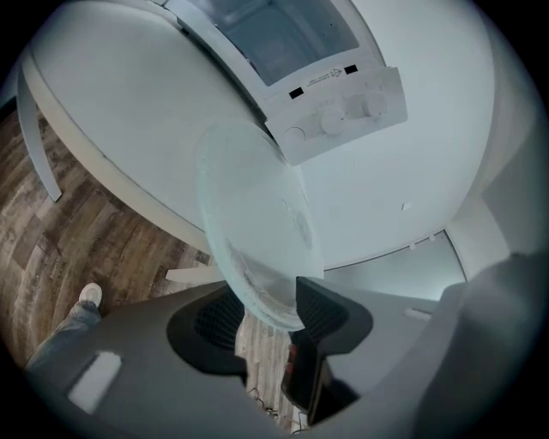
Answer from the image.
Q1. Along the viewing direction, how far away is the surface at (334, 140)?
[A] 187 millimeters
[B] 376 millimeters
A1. A

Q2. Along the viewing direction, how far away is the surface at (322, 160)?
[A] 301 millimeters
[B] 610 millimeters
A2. B

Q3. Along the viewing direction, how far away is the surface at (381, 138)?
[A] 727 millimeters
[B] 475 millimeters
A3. B

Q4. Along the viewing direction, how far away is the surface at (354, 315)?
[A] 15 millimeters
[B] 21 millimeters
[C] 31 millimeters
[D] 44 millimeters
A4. D

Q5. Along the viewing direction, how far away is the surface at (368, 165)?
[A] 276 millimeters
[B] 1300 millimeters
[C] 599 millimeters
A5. C

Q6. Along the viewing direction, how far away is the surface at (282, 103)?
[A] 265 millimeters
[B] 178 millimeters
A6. B

